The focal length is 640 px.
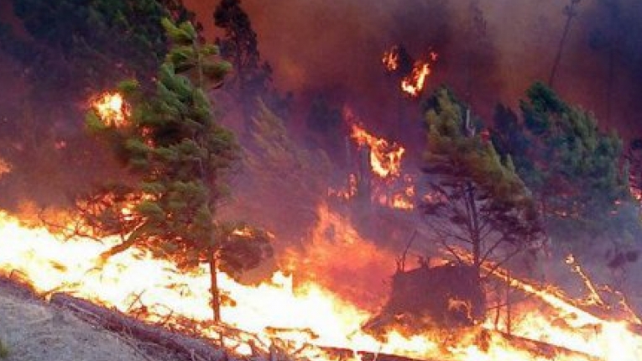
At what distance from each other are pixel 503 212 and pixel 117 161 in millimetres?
14615

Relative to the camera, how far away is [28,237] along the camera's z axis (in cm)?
3040

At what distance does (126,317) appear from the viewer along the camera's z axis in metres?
16.1

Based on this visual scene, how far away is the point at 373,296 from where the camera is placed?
3217cm

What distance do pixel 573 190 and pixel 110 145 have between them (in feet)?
76.8

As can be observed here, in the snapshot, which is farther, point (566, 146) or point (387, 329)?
point (566, 146)

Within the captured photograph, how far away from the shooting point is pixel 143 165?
18729 millimetres

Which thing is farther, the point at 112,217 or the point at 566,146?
the point at 566,146

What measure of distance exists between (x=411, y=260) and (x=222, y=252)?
20.2 meters

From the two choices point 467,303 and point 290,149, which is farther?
point 290,149

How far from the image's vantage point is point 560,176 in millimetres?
33028

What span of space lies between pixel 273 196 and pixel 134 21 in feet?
44.3

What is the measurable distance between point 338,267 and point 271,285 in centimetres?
886

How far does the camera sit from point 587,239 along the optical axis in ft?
109

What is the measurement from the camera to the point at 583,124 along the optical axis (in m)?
33.2

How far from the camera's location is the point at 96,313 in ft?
54.2

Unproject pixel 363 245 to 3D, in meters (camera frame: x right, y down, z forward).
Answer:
(2.56, 3.94, 39.45)

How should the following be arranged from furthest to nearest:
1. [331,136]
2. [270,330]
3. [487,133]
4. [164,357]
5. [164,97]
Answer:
[331,136] > [487,133] > [270,330] > [164,97] > [164,357]

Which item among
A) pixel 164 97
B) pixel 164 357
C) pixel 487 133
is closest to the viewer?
pixel 164 357

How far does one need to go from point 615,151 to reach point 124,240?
84.3ft

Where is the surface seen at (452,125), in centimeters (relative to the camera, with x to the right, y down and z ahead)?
(505, -213, 2503)

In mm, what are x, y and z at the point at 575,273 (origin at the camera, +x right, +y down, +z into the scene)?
(13956, 5081, 36360)

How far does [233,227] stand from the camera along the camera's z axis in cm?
2055
